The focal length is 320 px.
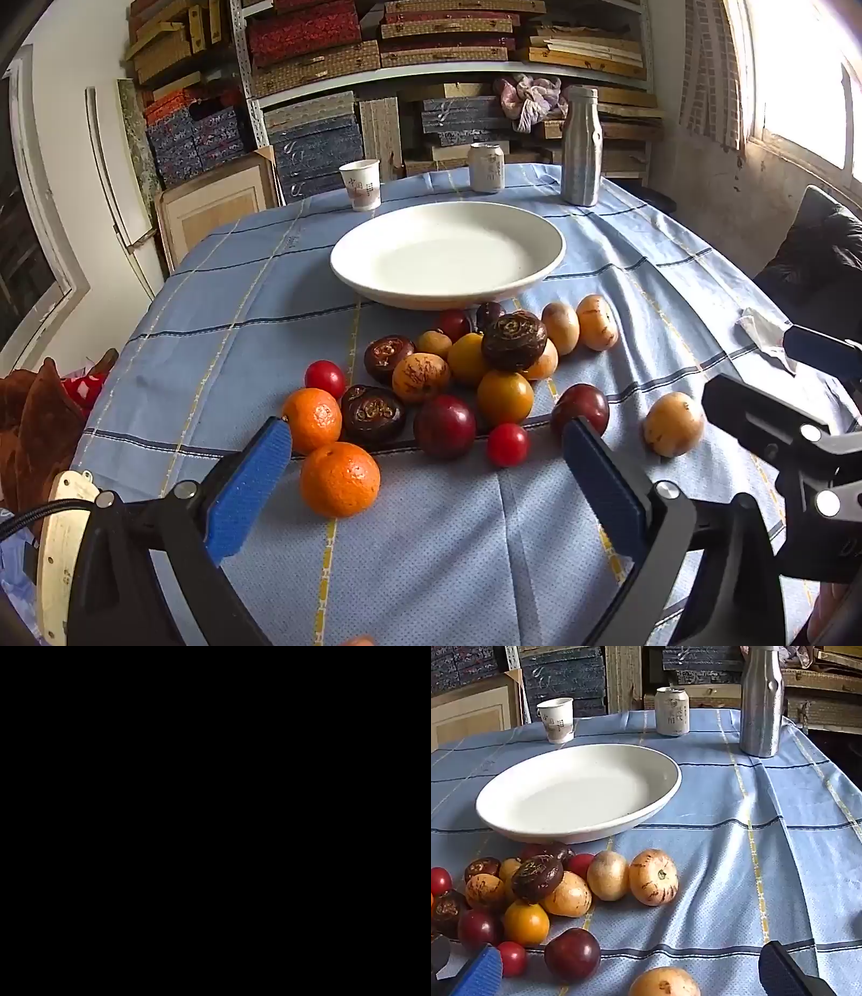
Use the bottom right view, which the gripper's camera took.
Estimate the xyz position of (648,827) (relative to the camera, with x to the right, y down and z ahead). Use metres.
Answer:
(0.003, 0.007, 0.362)

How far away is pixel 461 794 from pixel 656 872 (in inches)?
15.72

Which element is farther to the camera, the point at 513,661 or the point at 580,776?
the point at 513,661

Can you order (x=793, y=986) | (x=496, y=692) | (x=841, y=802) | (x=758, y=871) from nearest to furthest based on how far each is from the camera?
(x=793, y=986) → (x=758, y=871) → (x=841, y=802) → (x=496, y=692)

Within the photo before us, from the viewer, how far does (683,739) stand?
0.591 meters

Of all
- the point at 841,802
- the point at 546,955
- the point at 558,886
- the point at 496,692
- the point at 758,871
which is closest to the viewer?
the point at 546,955

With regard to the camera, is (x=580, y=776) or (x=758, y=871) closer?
(x=758, y=871)

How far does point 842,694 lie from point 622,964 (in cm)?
155.4

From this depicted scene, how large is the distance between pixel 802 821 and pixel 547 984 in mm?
328

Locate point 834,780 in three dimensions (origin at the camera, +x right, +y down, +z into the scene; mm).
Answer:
(284, -67, 420)

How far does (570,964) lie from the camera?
0.193 m

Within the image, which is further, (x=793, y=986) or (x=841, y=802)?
(x=841, y=802)

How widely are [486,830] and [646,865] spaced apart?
242 mm

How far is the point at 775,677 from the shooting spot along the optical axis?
0.444 m

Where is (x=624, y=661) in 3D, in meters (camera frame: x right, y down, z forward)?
(-0.093, -0.743, 1.347)

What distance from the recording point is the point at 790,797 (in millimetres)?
404

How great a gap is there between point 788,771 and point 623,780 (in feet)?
0.843

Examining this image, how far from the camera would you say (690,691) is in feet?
4.476

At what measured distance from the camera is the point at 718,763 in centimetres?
49.8

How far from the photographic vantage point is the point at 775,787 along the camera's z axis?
42.9 cm

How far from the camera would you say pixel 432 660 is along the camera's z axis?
4.262 ft

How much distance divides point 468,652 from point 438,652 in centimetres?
19.9

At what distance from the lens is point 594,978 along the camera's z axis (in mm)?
209
